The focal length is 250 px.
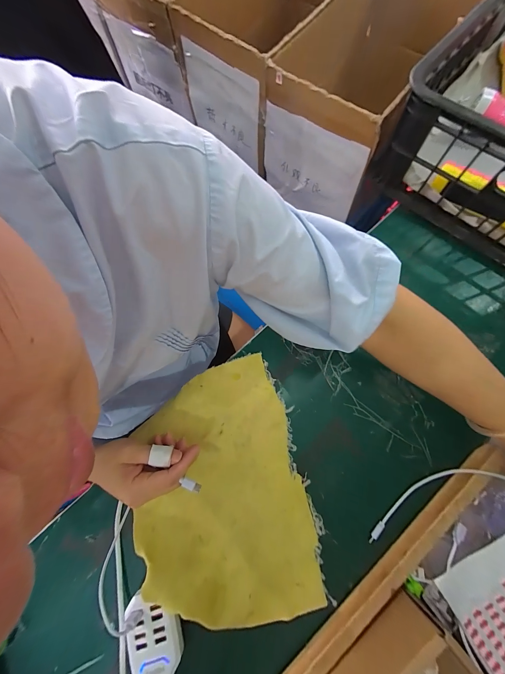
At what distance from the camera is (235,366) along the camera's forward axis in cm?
35.1

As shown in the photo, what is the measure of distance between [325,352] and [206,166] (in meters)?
0.27

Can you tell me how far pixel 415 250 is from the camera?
1.300 feet

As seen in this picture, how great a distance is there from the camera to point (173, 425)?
33.3 centimetres

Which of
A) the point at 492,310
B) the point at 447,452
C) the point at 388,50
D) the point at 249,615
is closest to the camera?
the point at 249,615

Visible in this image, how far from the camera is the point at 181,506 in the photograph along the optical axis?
31.5 cm

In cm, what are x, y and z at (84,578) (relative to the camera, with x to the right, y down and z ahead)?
(-19.8, 28.5, 29.8)

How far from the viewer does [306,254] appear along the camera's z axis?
0.631 ft

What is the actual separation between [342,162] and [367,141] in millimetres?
58

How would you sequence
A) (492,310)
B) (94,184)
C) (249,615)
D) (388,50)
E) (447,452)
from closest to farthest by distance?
(94,184), (249,615), (447,452), (492,310), (388,50)

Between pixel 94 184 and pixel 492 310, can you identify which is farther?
pixel 492 310

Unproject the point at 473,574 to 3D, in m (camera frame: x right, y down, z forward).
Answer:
(0.219, 0.236, 0.250)

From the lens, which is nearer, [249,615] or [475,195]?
[249,615]

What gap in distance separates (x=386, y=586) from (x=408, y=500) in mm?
87

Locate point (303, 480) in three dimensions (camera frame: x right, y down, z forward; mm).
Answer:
(63, 175, 307)

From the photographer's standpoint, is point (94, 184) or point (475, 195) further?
point (475, 195)

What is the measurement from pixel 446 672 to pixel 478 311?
40.4cm

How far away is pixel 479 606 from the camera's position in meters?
0.25

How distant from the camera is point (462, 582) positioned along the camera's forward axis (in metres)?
0.25

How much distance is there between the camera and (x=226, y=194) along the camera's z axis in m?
0.15

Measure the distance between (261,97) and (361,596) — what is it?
28.17 inches

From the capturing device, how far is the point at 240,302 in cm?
57.4

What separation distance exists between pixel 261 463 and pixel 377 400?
171mm
